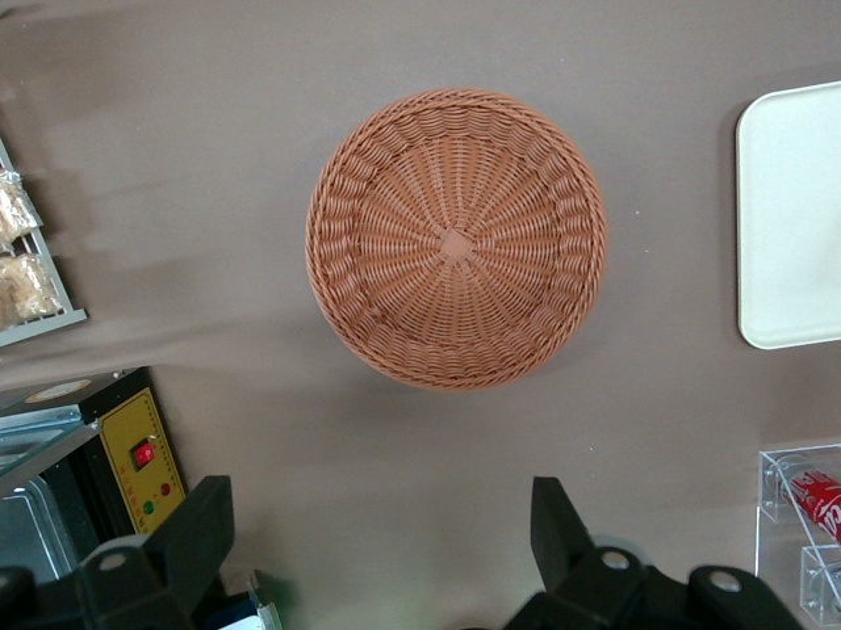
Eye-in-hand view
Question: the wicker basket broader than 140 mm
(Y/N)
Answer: Y

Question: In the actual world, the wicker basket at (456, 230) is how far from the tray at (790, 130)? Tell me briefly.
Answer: I'd say 349 mm.

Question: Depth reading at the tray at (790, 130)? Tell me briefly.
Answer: Close to 510 mm.

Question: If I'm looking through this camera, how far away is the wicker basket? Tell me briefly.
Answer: I'd say 533 mm.

